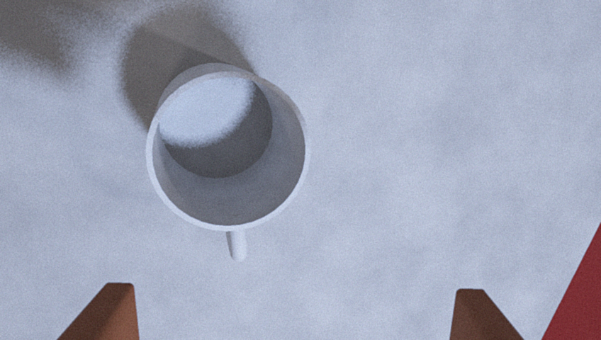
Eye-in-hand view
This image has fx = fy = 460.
Input: what in-plane offset gets the end effector aligned with point (244, 27) in the wrist cam view
Give it in centimetres. A rough figure will do. Use signs: + is left and up.
Output: [+4, +8]
Input: Tell me how much farther the gripper must advance to line up with the mug at (227, 150). Give it in centimetres. A rough figure will do.
Output: 20
Input: Looking at the image, how far left or right of the fingertips is the mug at (227, 150) (centimetres)? A rough figure will do. Use signs: + is left.
Output: +5
Input: Where does point (212, 332) sit laterally compared with the fingertips (centimetres)? A rough figure will do. Positive means left.
Output: +7
Input: Does point (381, 258) lie on the left-hand or right-hand side of the gripper?
Output: right
